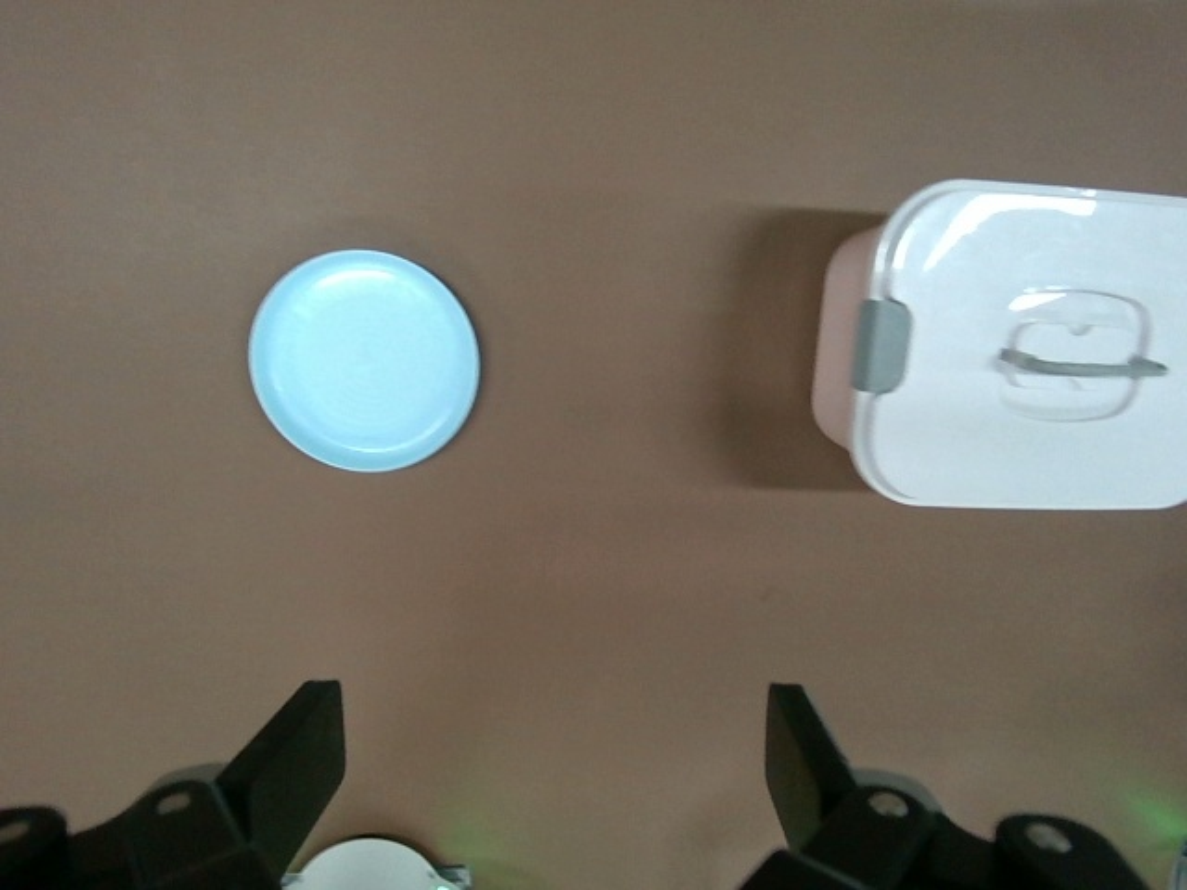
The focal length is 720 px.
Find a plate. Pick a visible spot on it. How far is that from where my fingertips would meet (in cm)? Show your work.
Where the fingertips would meet: at (554, 724), depth ~ 16.4 cm
Plate: at (366, 362), depth ~ 61.5 cm
Forward = object depth - fingertip depth = 61.5 - 16.4 = 45.1 cm
Right of the fingertips ~ -18.9 cm
Down from the fingertips ~ -14.0 cm
Distance = sqrt(forward**2 + right**2 + down**2) = sqrt(45.1**2 + (-18.9)**2 + (-14.0)**2) = 50.9 cm
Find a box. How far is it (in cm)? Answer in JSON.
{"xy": [1019, 355], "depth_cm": 53.1}
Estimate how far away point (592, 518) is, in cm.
67.5
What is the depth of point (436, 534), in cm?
65.9
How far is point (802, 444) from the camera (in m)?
0.686
